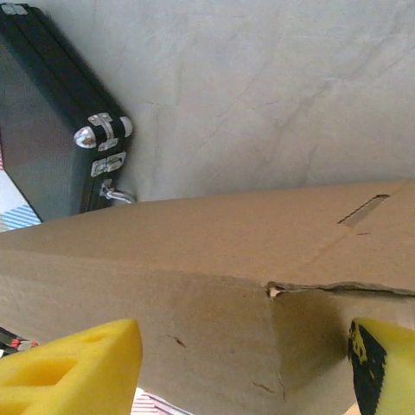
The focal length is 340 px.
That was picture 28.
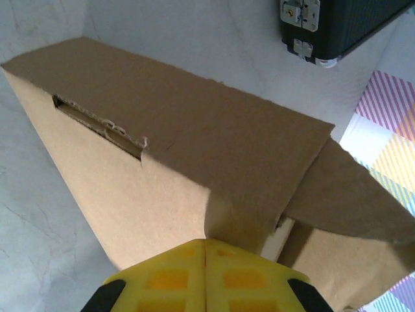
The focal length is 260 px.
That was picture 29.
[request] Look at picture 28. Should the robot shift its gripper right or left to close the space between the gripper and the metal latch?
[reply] left
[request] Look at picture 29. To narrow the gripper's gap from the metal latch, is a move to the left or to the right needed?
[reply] right
